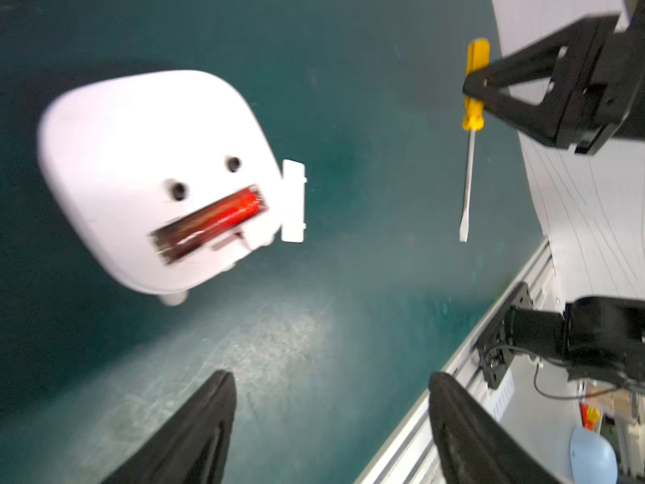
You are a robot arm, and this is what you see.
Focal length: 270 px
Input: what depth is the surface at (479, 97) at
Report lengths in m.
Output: 0.219
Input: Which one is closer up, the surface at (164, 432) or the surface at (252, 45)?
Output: surface at (164, 432)
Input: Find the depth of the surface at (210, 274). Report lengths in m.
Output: 0.128
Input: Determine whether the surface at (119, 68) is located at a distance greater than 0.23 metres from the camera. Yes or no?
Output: no
